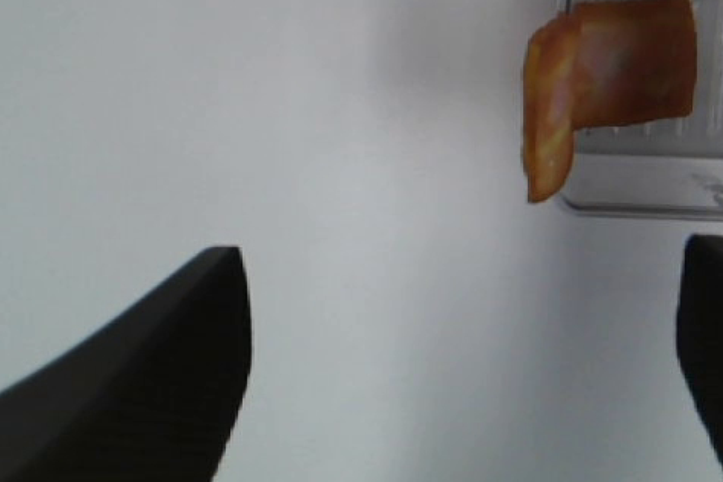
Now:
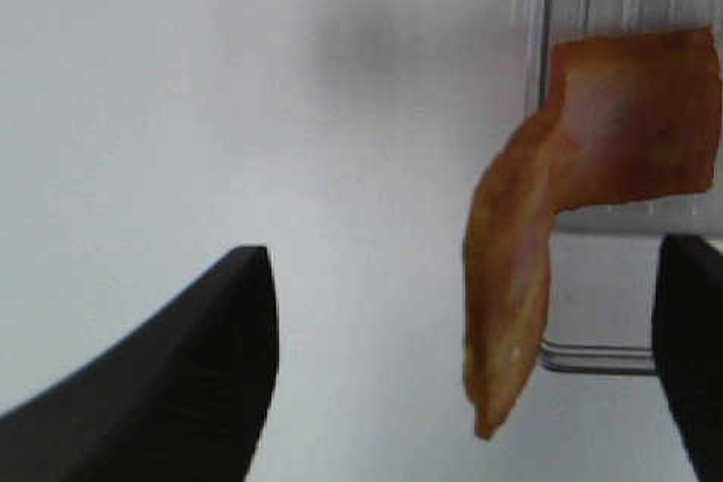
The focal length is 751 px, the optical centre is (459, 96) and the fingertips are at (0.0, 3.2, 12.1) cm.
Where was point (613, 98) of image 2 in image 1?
[617, 47]
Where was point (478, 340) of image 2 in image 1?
[531, 137]
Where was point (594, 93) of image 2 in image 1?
[603, 42]
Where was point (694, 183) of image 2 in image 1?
[678, 109]
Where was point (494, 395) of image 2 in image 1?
[539, 179]
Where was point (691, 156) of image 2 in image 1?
[675, 88]
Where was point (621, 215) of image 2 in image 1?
[626, 138]
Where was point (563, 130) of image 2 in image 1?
[581, 64]
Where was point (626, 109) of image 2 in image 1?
[626, 56]
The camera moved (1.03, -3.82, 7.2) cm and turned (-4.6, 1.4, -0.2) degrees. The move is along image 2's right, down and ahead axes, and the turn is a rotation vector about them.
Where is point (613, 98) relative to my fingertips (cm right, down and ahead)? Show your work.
Match in image 1: (617, 47)
Lens distortion: small
Corrected for the turn = (617, 47) rotated by (4.6, -1.4, 0.2) degrees = (599, -13)
Shift in y = -13 − 98 = -111 px
Pixels from centre = -13 − 96 = -109 px
Depth = (focal length × move down − pixels from centre × move ahead) ÷ shift = (751 × (-3.82) − (-109) × 7.2) ÷ (-111) = (-2868.82 − (-784.8)) ÷ (-111) = -2084.02 ÷ (-111) = 18.8 cm
Right of the camera = (x − centre x) × depth ÷ focal length = (613 − 459) × 18.8 ÷ 751 = 3.9 cm
Down from the camera = (y − centre y) × depth ÷ focal length = (98 − 96) × 18.8 ÷ 751 = 0.1 cm
Offset = (right, down, depth) − fingertips = (3.9, 0.1, 18.8) − (0.0, 3.2, 12.1) = (3.9, -3.1, 6.7) cm
Between the fingers? no
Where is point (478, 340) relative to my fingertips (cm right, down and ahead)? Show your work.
Match in image 1: (531, 137)
Lens distortion: small
Corrected for the turn = (531, 137) rotated by (4.6, -1.4, 0.2) degrees = (512, 77)
Shift in y = 77 − 340 = -263 px
Pixels from centre = 77 − 96 = -19 px
Depth = (focal length × move down − pixels from centre × move ahead) ÷ shift = (751 × (-3.82) − (-19) × 7.2) ÷ (-263) = (-2868.82 − (-136.8)) ÷ (-263) = -2732.02 ÷ (-263) = 10.4 cm
Right of the camera = (x − centre x) × depth ÷ focal length = (478 − 459) × 10.4 ÷ 751 = 0.3 cm
Down from the camera = (y − centre y) × depth ÷ focal length = (340 − 96) × 10.4 ÷ 751 = 3.4 cm
Offset = (right, down, depth) − fingertips = (0.3, 3.4, 10.4) − (0.0, 3.2, 12.1) = (0.3, 0.2, -1.7) cm
Between the fingers? yes
